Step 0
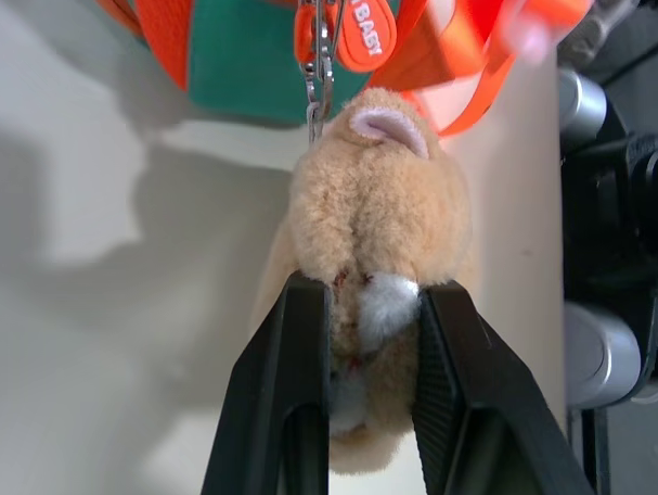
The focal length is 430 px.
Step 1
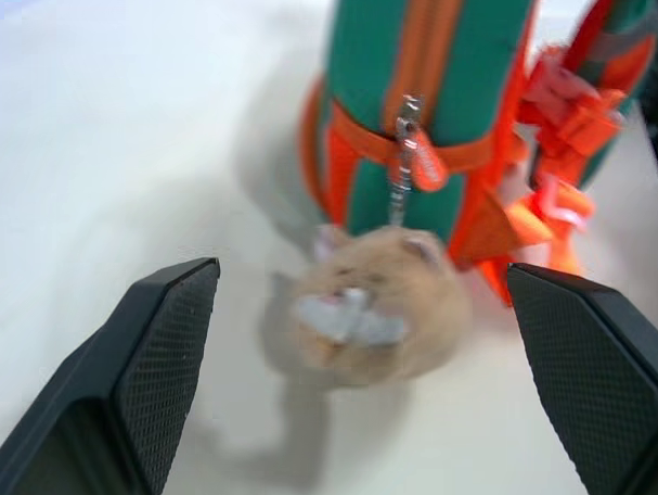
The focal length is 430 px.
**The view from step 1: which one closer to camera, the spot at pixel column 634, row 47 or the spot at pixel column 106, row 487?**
the spot at pixel column 106, row 487

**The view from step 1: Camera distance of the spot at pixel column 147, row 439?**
6.6cm

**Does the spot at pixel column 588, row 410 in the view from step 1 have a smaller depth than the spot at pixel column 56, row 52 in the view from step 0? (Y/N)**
Y

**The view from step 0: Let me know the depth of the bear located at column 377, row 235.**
8.2cm

